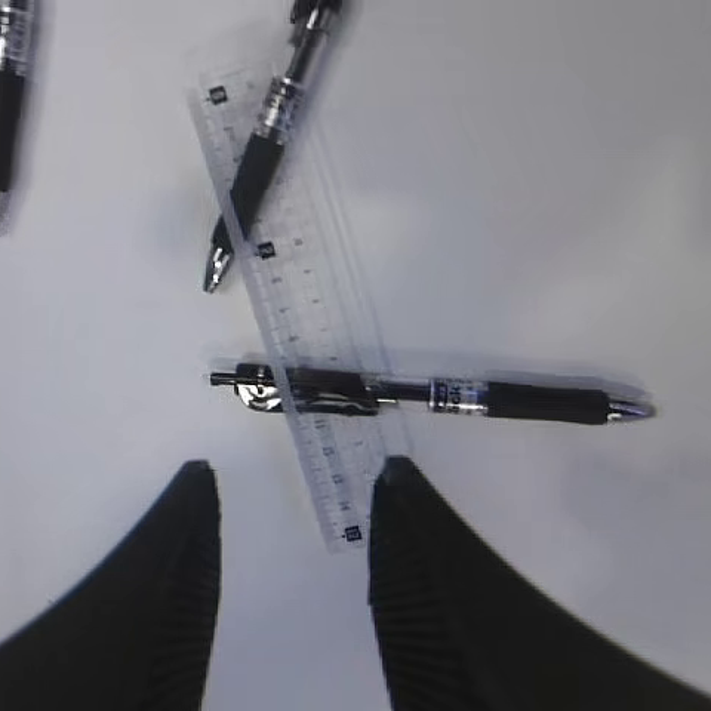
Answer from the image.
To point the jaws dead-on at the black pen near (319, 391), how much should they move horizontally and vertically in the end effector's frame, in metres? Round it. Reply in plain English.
In gripper coordinates, pointing the fingers straight at the black pen near (319, 391) calls for a shift of 0.01 m to the right and 0.05 m down.
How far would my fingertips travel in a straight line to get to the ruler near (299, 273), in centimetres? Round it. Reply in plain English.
Measured at the fingertips, my distance to the ruler near (299, 273) is 13 cm.
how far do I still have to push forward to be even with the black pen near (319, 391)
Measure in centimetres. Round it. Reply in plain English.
The fingertips would draw even with the black pen near (319, 391) after a forward move of 11 cm.
